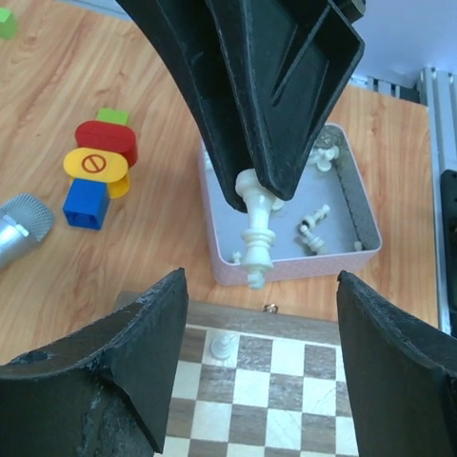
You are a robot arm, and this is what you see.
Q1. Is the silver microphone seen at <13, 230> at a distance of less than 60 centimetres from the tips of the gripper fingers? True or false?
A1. true

